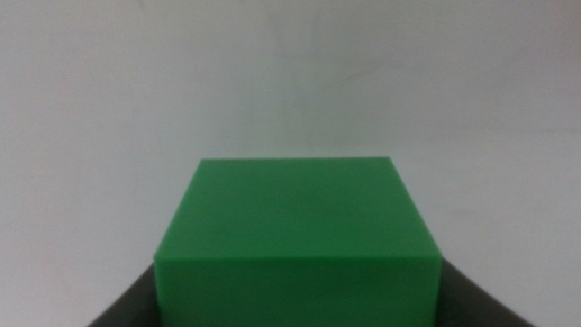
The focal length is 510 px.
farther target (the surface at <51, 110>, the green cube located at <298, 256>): The surface at <51, 110>.
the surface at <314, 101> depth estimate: 163 mm.
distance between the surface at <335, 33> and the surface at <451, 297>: 91 mm.
